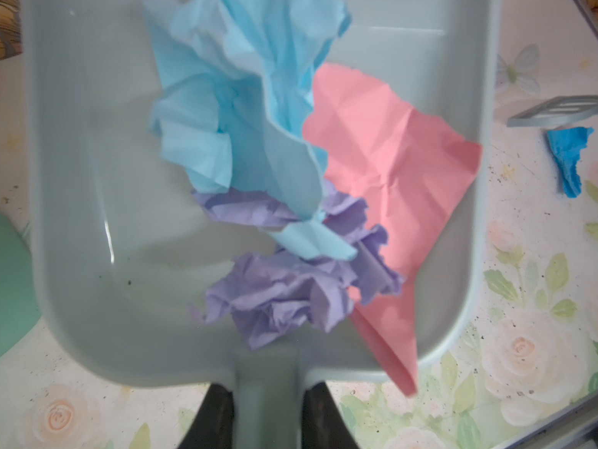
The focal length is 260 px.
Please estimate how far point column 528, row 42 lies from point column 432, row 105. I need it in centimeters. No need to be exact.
53
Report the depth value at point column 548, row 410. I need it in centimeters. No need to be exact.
38
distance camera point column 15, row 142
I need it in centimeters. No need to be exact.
31
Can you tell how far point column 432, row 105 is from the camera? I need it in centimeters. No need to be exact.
10
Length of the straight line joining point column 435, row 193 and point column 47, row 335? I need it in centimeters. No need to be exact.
44
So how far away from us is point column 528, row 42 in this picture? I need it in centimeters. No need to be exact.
45
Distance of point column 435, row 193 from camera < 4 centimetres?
no
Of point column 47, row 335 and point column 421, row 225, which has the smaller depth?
point column 421, row 225
